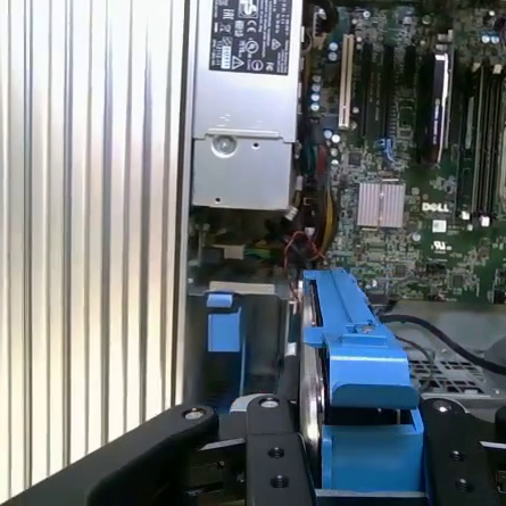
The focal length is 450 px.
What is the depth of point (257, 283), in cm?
30.5
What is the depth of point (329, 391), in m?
0.095
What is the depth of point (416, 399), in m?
0.091
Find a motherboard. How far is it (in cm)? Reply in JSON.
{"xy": [470, 131], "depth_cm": 42.6}
